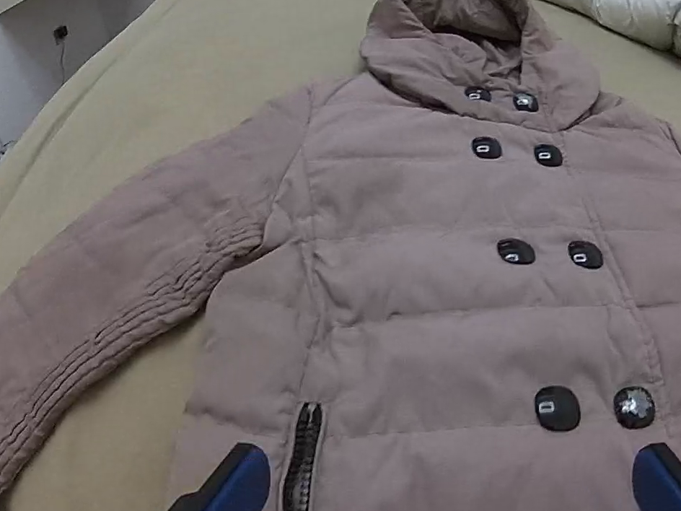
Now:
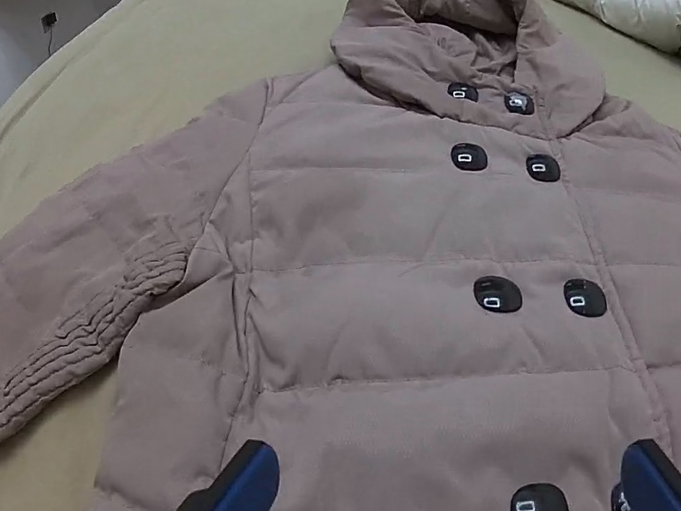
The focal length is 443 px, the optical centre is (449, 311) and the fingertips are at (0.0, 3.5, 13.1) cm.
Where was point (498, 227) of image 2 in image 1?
[513, 202]
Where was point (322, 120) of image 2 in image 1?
[361, 119]
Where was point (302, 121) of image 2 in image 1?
[345, 120]
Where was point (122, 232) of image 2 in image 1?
[198, 210]
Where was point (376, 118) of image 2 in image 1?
[407, 117]
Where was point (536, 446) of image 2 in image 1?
[552, 356]
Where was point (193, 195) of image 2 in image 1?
[259, 180]
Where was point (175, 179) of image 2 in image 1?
[240, 167]
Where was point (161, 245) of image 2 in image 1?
[237, 219]
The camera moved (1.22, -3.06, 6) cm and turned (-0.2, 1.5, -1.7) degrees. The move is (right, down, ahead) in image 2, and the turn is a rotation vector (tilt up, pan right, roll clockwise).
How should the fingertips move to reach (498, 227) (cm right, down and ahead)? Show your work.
In image 1: (513, 202)
Lens distortion: too large to triangulate
Estimated depth ≈ 25.8 cm
Right of the camera = (x − centre x) × depth / focal length = (498 − 449) × 25.8 / 443 = 2.9 cm
Down from the camera = (y − centre y) × depth / focal length = (227 − 311) × 25.8 / 443 = -4.9 cm
From the fingertips = (right, down, depth) − fingertips = (2.9, -4.9, 25.8) − (0.0, 3.5, 13.1) = (2.9, -8.4, 12.7) cm
If I closed now, would that point be between the fingertips? no
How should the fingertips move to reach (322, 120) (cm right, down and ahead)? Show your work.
In image 1: (361, 119)
Lens distortion: too large to triangulate
Estimated depth ≈ 28.8 cm
Right of the camera ≈ -9.2 cm
Down from the camera ≈ -13.8 cm
From the fingertips = (right, down, depth) − fingertips = (-9.2, -13.8, 28.8) − (0.0, 3.5, 13.1) = (-9.2, -17.3, 15.7) cm
If I closed now, would that point be between the fingertips? no
